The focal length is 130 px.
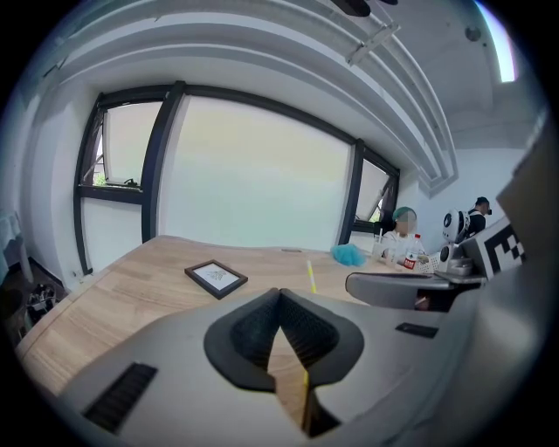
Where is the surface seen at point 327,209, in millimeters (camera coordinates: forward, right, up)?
(1181, 463, 108)

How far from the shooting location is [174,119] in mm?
643

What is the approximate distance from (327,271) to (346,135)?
4.106ft

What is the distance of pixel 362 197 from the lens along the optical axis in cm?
144.7

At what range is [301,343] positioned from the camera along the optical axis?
72mm

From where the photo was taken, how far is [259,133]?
0.877 metres

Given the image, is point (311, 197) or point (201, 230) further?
point (311, 197)

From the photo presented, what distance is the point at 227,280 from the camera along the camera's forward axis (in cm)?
32.3

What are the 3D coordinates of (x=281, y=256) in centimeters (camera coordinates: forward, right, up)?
(59.5, 1.6, -16.0)

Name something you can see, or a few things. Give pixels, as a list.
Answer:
- straw [311,277]

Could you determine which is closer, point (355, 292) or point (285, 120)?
point (355, 292)

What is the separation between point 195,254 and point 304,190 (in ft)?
2.975

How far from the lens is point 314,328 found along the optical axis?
6.4 centimetres

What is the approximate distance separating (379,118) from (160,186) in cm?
185.3

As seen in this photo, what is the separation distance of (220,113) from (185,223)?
84.3 cm

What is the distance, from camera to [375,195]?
153.2 centimetres

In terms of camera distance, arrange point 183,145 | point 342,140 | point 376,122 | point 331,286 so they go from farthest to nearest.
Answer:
point 342,140 > point 376,122 > point 183,145 > point 331,286

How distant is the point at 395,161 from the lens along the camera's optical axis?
1.247 meters
